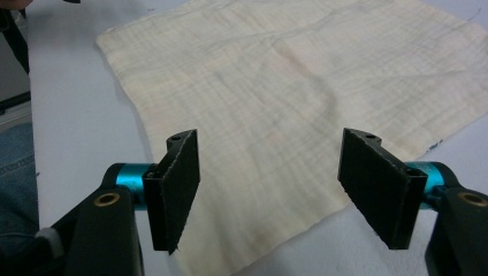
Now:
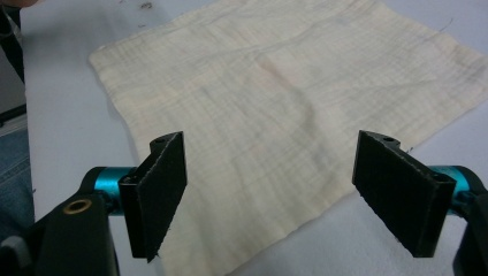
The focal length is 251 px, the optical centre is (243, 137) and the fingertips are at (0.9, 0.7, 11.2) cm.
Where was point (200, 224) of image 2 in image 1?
[215, 214]
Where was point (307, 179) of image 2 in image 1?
[330, 170]
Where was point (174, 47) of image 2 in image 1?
[185, 31]
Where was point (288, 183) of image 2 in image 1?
[309, 173]
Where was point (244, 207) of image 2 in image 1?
[262, 197]
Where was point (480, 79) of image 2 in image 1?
out of view
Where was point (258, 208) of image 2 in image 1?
[277, 199]
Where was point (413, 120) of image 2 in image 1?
[443, 111]
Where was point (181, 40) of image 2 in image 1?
[193, 24]
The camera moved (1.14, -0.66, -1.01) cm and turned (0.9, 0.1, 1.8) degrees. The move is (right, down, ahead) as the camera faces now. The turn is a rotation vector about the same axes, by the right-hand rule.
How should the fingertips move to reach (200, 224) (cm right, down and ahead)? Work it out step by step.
Match in image 1: (215, 214)
Lens distortion: small
Without the rotation = (215, 214) rotated by (-0.9, -0.1, -1.8) degrees = (217, 219)
Parallax in x = 217 - 200 = 17 px
Pixels from centre = 217 - 243 = -26 px
Depth = (focal length × move right - pixels from centre × move ahead) / parallax = (251 × 1.14 - (-26) × (-1.01)) / 17 = (286.14 - 26.26) / 17 = 259.88 / 17 = 15.3 cm
Right of the camera = (x - centre x) × depth / focal length = (200 - 243) × 15.3 / 251 = -2.6 cm
Down from the camera = (y - centre y) × depth / focal length = (224 - 137) × 15.3 / 251 = 5.3 cm
Offset = (right, down, depth) - fingertips = (-2.6, 5.3, 15.3) - (0.9, 0.7, 11.2) = (-3.5, 4.6, 4.1) cm
Between the fingers? no
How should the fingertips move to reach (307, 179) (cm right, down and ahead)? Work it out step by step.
Match in image 1: (330, 170)
Lens distortion: small
Without the rotation = (330, 170) rotated by (-0.9, -0.1, -1.8) degrees = (331, 171)
Parallax in x = 331 - 307 = 24 px
Pixels from centre = 331 - 243 = 88 px
Depth = (focal length × move right - pixels from centre × move ahead) / parallax = (251 × 1.14 - 88 × (-1.01)) / 24 = (286.14 - (-88.88)) / 24 = 375.02 / 24 = 15.6 cm
Right of the camera = (x - centre x) × depth / focal length = (307 - 243) × 15.6 / 251 = 4.0 cm
Down from the camera = (y - centre y) × depth / focal length = (179 - 137) × 15.6 / 251 = 2.6 cm
Offset = (right, down, depth) - fingertips = (4.0, 2.6, 15.6) - (0.9, 0.7, 11.2) = (3.1, 1.9, 4.4) cm
Between the fingers? no
